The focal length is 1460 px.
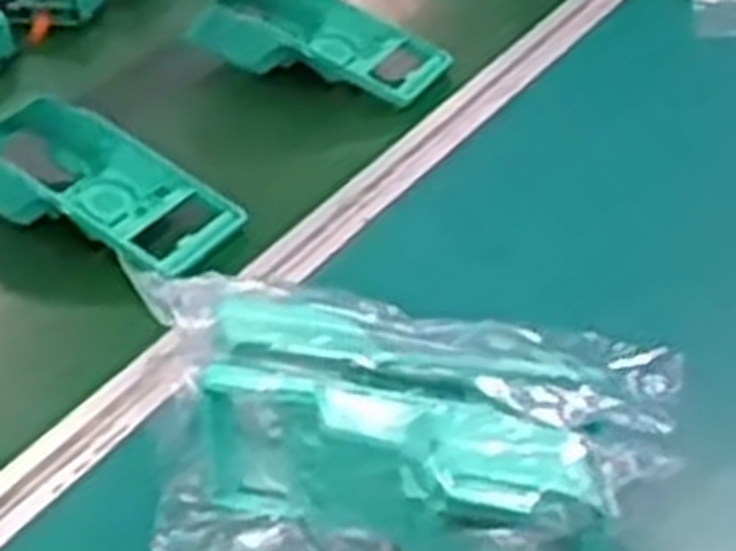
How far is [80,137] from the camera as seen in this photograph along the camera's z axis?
95.4cm

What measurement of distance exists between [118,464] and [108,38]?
60.3cm

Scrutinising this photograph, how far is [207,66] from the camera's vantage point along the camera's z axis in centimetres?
108.3

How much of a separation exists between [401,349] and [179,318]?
0.11m

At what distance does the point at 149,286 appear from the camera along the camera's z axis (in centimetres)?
68.0

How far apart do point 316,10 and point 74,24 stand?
208 mm

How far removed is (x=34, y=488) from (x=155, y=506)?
0.06 m

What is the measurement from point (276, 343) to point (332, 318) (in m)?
0.03

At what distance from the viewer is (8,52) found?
1.10 meters

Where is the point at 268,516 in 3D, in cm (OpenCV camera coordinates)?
(-4.6, 11.1, 67.8)

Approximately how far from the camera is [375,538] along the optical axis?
64.2cm

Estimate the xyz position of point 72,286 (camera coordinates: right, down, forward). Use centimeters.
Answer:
(-18.1, 0.7, 88.0)

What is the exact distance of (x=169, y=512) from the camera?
2.225ft

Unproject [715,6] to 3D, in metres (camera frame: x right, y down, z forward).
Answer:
(0.270, -0.211, 1.161)

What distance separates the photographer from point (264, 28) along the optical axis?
3.505 ft

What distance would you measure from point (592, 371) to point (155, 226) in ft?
1.19

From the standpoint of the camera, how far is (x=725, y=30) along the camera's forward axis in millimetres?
1169

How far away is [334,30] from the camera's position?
1.10 metres
